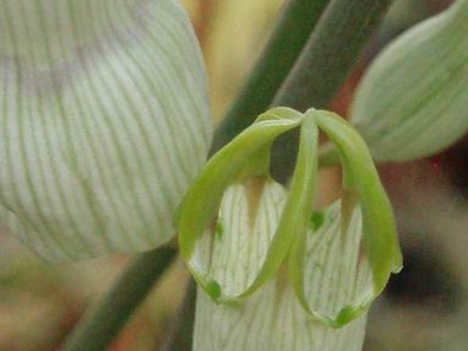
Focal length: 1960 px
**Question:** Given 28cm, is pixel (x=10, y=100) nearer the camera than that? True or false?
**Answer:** true

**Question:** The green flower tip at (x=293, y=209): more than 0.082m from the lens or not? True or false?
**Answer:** true

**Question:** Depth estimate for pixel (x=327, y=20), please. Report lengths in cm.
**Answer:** I'd estimate 18.0cm.

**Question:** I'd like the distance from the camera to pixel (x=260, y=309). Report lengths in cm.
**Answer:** 17.2cm from the camera.

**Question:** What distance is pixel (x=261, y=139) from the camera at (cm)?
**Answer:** I'd estimate 16.3cm.

